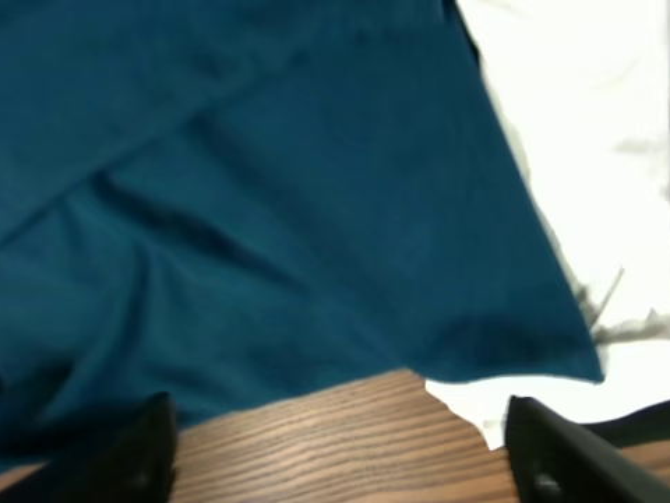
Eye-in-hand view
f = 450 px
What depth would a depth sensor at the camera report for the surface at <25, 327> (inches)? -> about 13.6 inches
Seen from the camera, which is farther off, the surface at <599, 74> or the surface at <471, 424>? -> the surface at <471, 424>
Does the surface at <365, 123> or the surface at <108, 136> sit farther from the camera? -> the surface at <108, 136>
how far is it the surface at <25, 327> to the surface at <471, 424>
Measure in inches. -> about 12.9 inches
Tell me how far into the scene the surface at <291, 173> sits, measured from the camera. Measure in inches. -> about 10.0 inches
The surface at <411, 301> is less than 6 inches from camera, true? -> no
